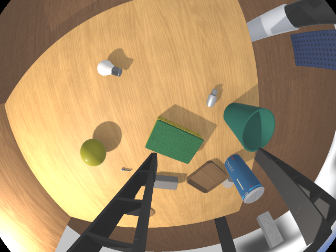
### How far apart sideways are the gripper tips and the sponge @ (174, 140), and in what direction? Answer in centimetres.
Probably 3.2 centimetres to the left.

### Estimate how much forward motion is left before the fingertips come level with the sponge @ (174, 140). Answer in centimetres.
13.2 centimetres from the fingertips.

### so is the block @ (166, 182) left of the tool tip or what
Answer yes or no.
yes

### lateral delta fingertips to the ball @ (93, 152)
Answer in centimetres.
20.5 centimetres to the left, more or less.

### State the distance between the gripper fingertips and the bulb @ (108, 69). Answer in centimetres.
Looks like 22.5 centimetres.

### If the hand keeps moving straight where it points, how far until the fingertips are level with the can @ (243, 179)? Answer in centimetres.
About 7.4 centimetres along the axis.

